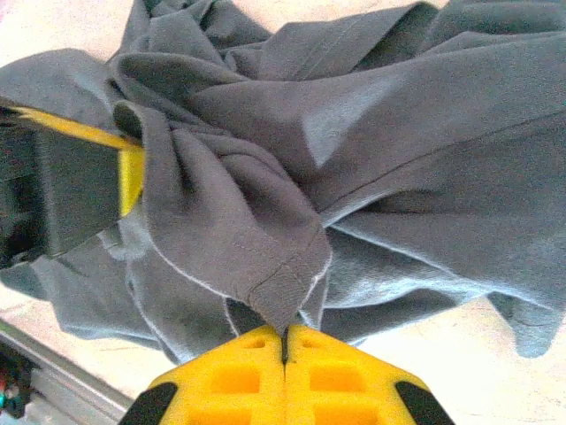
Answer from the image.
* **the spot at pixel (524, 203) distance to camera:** 12.9 cm.
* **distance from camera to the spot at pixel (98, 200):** 15.1 cm.
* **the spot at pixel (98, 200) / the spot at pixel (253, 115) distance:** 8.7 cm.
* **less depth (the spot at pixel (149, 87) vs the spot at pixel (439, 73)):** The spot at pixel (439, 73).
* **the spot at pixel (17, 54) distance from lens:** 33.1 cm.
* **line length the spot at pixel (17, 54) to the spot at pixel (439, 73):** 38.3 cm.
